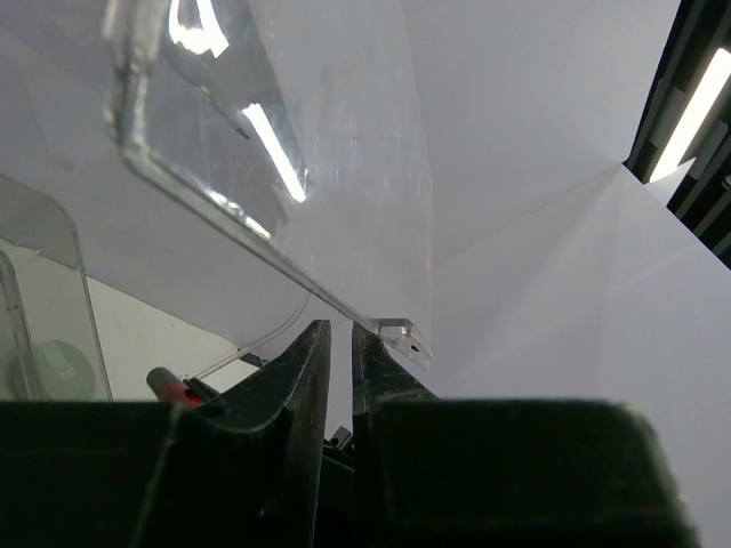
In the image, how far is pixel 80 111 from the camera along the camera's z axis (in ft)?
1.397

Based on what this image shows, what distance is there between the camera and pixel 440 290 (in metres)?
1.033

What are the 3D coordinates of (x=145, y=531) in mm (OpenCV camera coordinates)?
(-16, 19, 33)

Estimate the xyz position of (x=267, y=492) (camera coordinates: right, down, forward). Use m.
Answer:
(-0.012, 0.029, 0.061)

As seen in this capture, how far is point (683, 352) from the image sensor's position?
838 millimetres

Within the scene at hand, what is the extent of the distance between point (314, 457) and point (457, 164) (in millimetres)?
732

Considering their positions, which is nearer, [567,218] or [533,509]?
[533,509]

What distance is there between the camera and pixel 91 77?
1.335ft

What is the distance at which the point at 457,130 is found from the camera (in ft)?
2.330

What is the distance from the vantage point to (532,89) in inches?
27.75

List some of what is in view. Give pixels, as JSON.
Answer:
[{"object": "box", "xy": [206, 194]}]

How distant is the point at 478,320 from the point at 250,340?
495 millimetres

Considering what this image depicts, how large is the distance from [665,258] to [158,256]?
0.955m

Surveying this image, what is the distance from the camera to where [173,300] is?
72.8 cm

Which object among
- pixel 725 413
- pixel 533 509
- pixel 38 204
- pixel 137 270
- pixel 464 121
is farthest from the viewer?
pixel 725 413

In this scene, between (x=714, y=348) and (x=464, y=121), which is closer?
(x=464, y=121)

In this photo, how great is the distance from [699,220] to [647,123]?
25.63 inches

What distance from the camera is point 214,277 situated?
72.5cm
